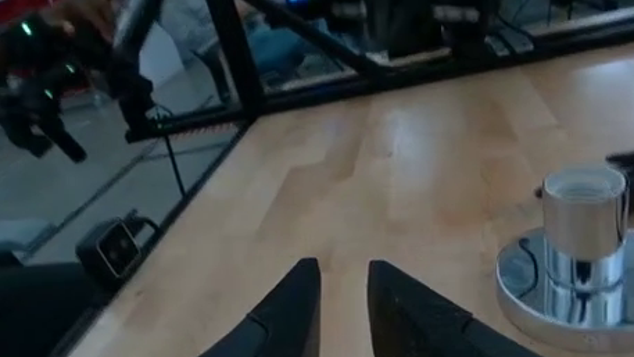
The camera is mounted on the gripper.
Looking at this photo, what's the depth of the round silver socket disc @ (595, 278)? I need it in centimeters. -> The depth is 25.1 cm.
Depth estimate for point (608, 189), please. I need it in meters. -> Its depth is about 0.242 m.
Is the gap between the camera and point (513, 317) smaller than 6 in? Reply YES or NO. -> NO
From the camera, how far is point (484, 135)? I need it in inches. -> Looks like 20.3 in.
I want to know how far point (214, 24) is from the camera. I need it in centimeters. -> I'd estimate 71.9 cm.
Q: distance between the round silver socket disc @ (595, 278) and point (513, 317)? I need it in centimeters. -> I'd say 4.8 cm.
